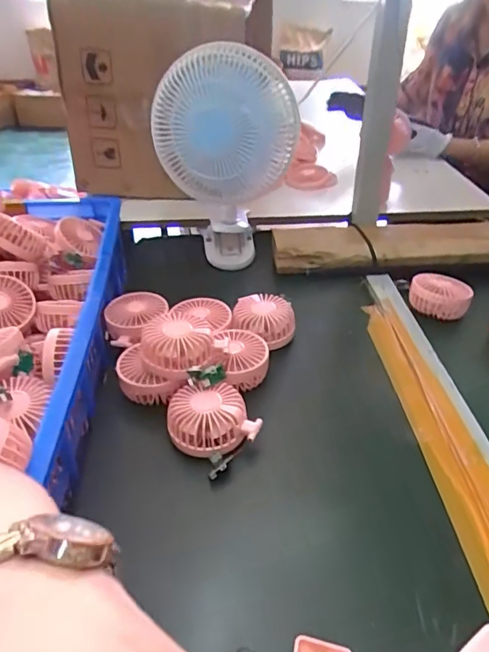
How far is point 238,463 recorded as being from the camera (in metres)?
0.568

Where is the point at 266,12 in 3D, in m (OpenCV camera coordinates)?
(0.048, -0.674, 1.090)

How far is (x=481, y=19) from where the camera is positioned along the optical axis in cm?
106.1

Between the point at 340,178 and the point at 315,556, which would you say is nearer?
the point at 315,556

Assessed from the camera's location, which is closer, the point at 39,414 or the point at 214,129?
the point at 39,414

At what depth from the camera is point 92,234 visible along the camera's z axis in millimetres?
810

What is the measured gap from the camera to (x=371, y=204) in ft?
2.857

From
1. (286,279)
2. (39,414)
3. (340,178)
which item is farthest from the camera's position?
(340,178)

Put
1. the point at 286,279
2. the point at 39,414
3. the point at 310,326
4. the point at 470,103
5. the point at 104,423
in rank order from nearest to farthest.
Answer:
the point at 39,414 → the point at 104,423 → the point at 310,326 → the point at 286,279 → the point at 470,103

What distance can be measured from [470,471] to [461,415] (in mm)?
78

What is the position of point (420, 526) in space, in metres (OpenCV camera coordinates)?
(0.174, 0.199, 0.502)

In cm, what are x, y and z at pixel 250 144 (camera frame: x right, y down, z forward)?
(0.9, -26.1, 73.0)

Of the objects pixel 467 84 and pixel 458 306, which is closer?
pixel 458 306

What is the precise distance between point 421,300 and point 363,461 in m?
0.308

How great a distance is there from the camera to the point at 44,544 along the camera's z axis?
0.159 metres

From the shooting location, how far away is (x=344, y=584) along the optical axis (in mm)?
514

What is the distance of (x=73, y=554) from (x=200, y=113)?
64.6 cm

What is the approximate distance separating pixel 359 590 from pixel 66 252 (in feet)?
1.983

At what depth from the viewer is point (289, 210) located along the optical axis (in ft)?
3.345

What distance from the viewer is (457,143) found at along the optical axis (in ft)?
3.638

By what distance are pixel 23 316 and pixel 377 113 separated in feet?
1.934

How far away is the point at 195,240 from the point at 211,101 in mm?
299

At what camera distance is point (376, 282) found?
83.4 cm
